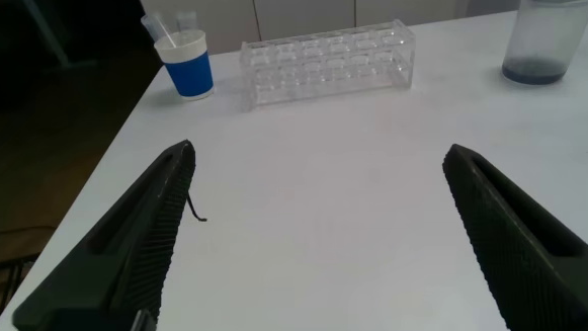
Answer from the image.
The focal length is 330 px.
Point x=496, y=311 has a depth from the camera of 23 cm.
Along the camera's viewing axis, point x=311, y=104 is 47 cm out.
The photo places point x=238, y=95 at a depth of 52 cm.
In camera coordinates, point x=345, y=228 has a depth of 30 cm.
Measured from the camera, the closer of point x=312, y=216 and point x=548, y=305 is point x=548, y=305.
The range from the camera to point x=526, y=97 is 42 cm.
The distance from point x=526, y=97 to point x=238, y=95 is 40 cm.
